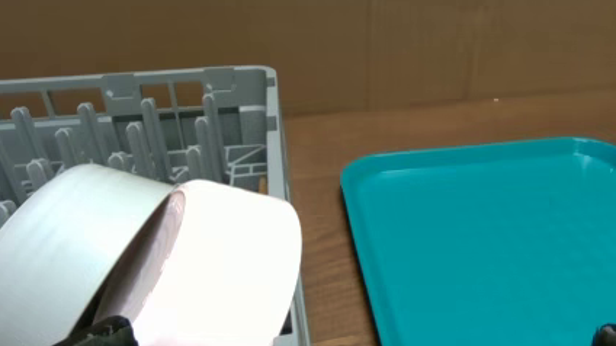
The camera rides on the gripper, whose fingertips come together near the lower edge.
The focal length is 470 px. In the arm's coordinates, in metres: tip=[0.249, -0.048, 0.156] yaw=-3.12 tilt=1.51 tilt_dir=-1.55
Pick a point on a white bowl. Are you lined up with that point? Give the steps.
White bowl: at (199, 288)
Going straight down, the gripper lands: below the picture
Error right in the picture ≈ -0.063 m
Error up in the picture ≈ 0.071 m
Picture right, in the arm's axes = (cos(yaw), sin(yaw)) = (cos(-3.12), sin(-3.12)) = (-1.000, -0.022)
Picture up, in the arm's axes = (-sin(yaw), cos(yaw)) = (0.022, -1.000)
Move = error right * picture right + error up * picture up = -0.063 * (-1.000, -0.022) + 0.071 * (0.022, -1.000) = (0.065, -0.070) m
New position = tip + move = (0.249, -0.048) + (0.065, -0.070) = (0.314, -0.118) m
Distance to move = sqrt(0.065^2 + (-0.070)^2) = 0.096 m
Lined up (within 0.02 m)? 0.096 >= 0.02, so no
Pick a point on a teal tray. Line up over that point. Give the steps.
Teal tray: at (532, 240)
Going straight down, the gripper lands: below the picture
Error right in the picture ≈ 0.137 m
Error up in the picture ≈ 0.242 m
Picture right, in the arm's axes = (cos(yaw), sin(yaw)) = (cos(-3.12), sin(-3.12)) = (-1.000, -0.022)
Picture up, in the arm's axes = (-sin(yaw), cos(yaw)) = (0.022, -1.000)
Move = error right * picture right + error up * picture up = 0.137 * (-1.000, -0.022) + 0.242 * (0.022, -1.000) = (-0.132, -0.245) m
New position = tip + move = (0.249, -0.048) + (-0.132, -0.245) = (0.117, -0.293) m
Distance to move = sqrt((-0.132)^2 + (-0.245)^2) = 0.278 m
Already lined up (within 0.02 m)? 0.278 >= 0.02, so no
